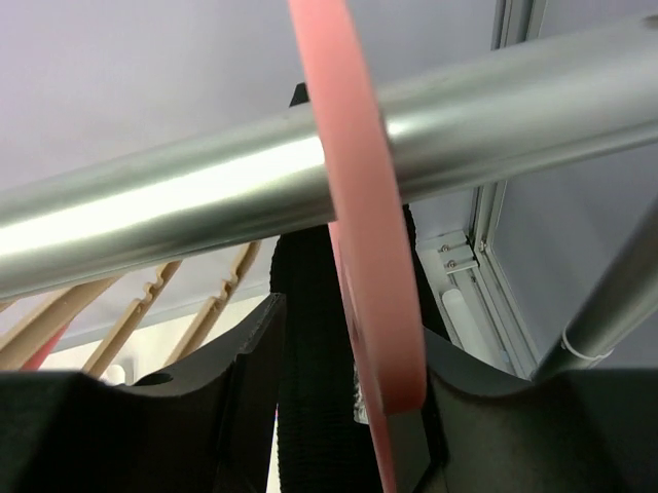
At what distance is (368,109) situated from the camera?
6.3cm

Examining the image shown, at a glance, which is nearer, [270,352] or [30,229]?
[30,229]

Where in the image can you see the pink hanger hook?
(360, 205)

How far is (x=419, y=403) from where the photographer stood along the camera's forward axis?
3.08 inches

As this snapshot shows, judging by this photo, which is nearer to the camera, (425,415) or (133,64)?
(425,415)

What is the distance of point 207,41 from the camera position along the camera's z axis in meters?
0.317

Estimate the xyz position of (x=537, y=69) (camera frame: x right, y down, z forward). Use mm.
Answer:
(35, -32, 69)

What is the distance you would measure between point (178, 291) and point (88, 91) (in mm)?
363

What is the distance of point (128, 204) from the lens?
0.266 feet

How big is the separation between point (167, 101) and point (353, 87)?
0.346 metres

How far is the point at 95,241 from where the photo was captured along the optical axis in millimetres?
84

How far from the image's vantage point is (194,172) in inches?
3.11

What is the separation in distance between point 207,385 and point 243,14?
31.5 centimetres

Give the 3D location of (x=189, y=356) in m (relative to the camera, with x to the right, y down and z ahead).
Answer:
(-0.032, 0.024, 0.090)

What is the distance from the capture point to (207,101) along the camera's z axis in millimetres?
363

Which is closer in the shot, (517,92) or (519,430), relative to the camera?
(519,430)

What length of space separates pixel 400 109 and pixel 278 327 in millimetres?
77

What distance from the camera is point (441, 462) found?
7.0 cm
